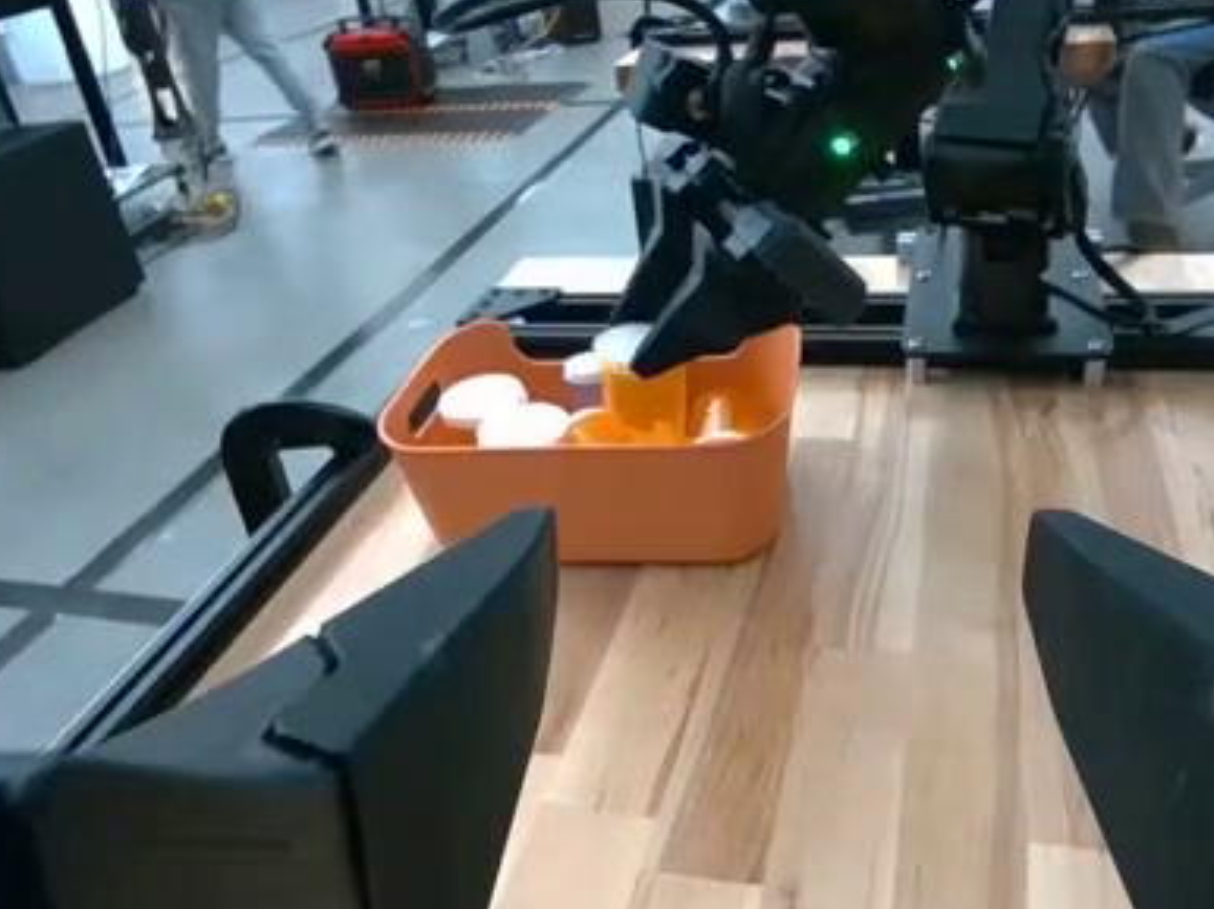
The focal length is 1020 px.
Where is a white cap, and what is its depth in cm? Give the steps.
Pixel: (476, 394)
Edge pixels: (440, 417), (516, 379)
Size in pixels = √((516 - 440)² + (417 - 379)²) = 85 px
Physical size ≈ 4.3 cm
Distance from the camera = focal length × physical size / size in pixels = 1020 × 4.3 / 85 = 51.6 cm
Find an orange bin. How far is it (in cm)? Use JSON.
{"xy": [658, 501], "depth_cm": 47.0}
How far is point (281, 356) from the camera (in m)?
2.727
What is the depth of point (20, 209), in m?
2.777
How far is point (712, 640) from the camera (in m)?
0.451
